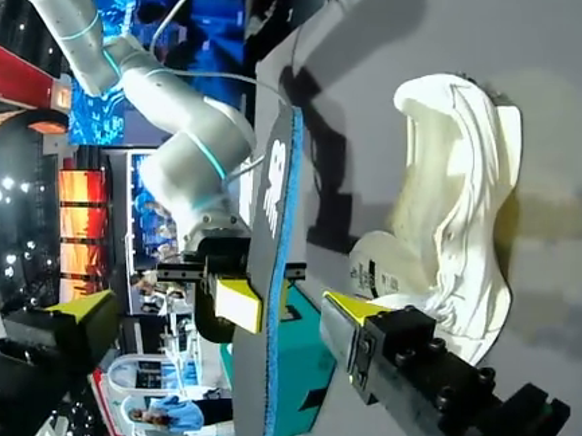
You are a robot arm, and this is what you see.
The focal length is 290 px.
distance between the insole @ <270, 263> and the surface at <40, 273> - 7.6 m.
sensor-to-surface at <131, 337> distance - 5.5 m.
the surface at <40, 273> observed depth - 4.8 m.
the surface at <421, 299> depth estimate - 0.2 m.
